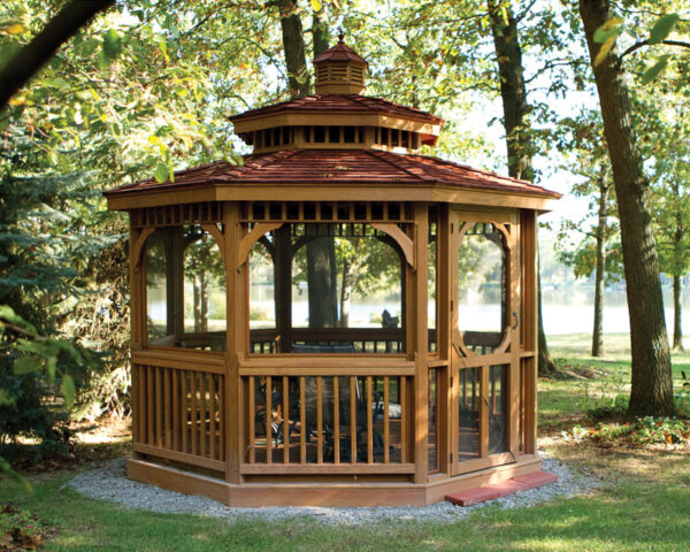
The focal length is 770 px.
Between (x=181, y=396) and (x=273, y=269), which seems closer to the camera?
(x=181, y=396)

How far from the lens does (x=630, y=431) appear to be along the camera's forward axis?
8.37m

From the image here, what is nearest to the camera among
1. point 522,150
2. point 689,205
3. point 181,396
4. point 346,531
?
point 346,531

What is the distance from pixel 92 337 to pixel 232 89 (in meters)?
8.27

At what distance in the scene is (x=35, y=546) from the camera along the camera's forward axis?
16.8 feet

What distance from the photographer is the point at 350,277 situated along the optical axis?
16078 mm

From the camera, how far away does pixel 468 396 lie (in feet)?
27.9

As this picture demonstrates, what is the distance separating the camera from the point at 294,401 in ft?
23.6

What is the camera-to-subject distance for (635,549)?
5086 mm

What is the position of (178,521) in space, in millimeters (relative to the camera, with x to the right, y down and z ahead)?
(-1243, 1837, 5746)

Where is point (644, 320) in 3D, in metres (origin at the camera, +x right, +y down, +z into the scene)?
(3.40, 0.50, 8.71)

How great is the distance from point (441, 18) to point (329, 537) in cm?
989

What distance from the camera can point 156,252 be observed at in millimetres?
7301

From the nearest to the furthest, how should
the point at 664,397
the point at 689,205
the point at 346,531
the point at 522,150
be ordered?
the point at 346,531
the point at 664,397
the point at 522,150
the point at 689,205

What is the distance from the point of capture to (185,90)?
478 centimetres

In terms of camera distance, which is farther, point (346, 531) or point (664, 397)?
point (664, 397)

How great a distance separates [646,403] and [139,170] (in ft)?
21.9

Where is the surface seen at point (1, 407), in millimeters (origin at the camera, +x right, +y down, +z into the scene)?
(-3221, 1235, 7207)

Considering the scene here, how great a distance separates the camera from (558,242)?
2120 cm

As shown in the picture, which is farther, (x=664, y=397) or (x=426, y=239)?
(x=664, y=397)

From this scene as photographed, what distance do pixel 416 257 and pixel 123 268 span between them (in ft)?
16.8

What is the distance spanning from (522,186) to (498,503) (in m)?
2.73

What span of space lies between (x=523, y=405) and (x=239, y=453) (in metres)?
2.71
